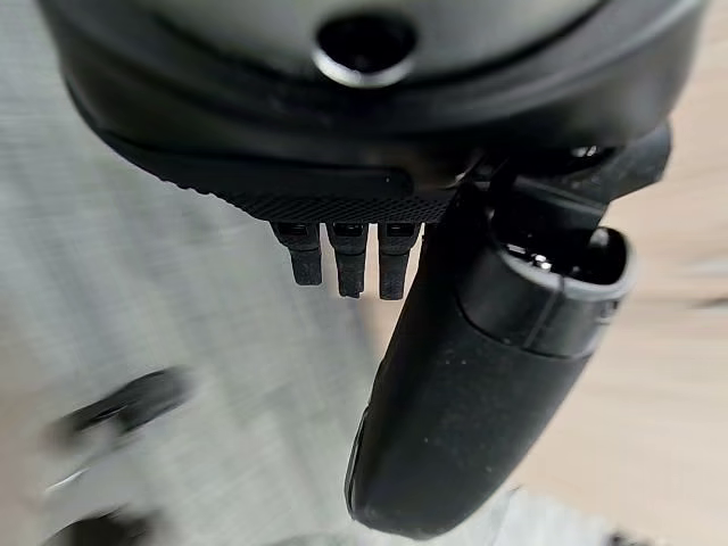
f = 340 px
Q: Estimate the extra distance from the camera to the point at column 67, row 361 compared with the point at column 457, row 92. Answer in mm. Number only.
A: 431
Q: Camera distance of the point at column 388, row 250 (mm)? Number only.
A: 146
Q: Say the depth of the point at column 327, row 324. Answer in mm. Number only.
A: 748
Q: Find out if the point at column 345, row 249 is farther than 100 millimetres from the camera
A: yes
Q: Between the point at column 457, row 92 and the point at column 221, row 223, what's the distance (mm)? Number only.
A: 630
Q: What distance separates the point at column 221, row 223 from the camera (mm)? Number only.
A: 603
Q: does the point at column 258, row 356 sit further than 320 millimetres away from the lens
A: yes
